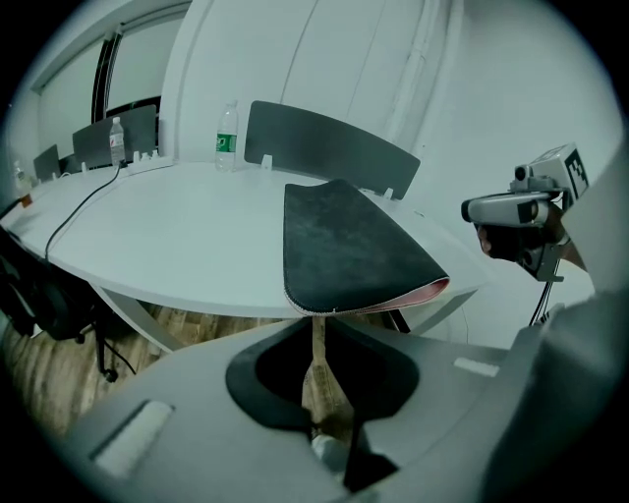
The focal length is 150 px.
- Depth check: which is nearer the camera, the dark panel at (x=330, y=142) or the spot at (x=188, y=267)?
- the spot at (x=188, y=267)
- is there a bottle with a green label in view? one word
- Yes
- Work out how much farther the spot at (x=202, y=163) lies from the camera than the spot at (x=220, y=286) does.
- approximately 32.7 centimeters
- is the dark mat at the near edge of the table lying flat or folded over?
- folded over
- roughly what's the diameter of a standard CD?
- about 12 cm
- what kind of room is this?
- an office or meeting room
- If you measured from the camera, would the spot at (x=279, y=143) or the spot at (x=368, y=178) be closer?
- the spot at (x=279, y=143)
